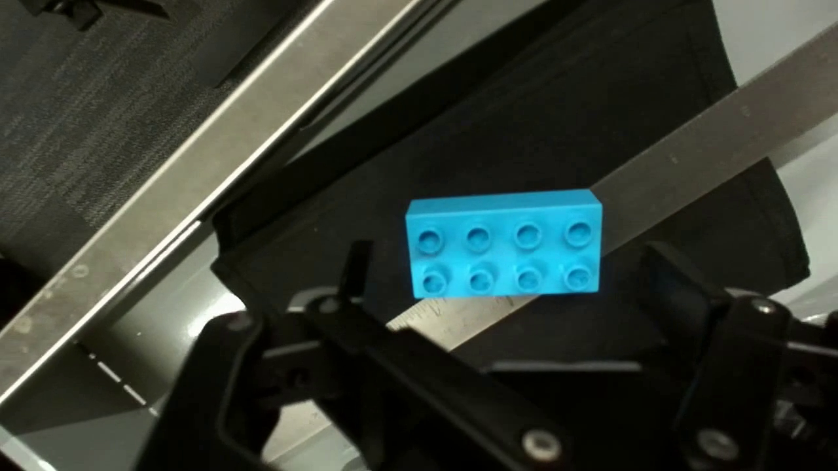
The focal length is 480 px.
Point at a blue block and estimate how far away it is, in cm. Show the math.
Location: (505, 251)
Edge pixels: (408, 249), (600, 240)
Size in the image = √((600 − 408)² + (249 − 240)²) = 192 px
Physical size ≈ 6.0 cm
Distance from the camera = focal length × physical size / size in the image = 480 × 6.0 / 192 = 15.0 cm
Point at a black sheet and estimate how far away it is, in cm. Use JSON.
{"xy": [524, 131], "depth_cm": 19.6}
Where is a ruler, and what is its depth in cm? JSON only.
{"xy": [719, 144], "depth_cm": 14.8}
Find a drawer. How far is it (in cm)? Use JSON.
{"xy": [196, 171], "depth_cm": 18.8}
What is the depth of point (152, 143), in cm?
109.0
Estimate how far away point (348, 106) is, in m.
0.201
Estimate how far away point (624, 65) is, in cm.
18.6
